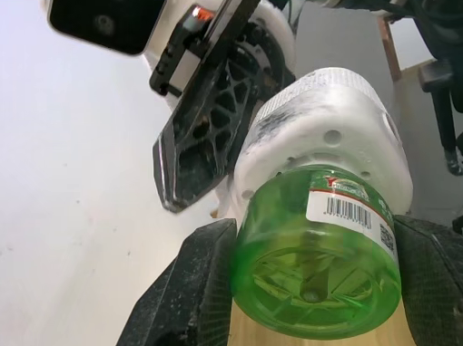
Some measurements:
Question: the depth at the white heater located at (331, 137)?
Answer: 10.2 centimetres

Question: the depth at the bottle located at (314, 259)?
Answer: 8.1 centimetres

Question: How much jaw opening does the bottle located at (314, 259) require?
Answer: 3.9 centimetres

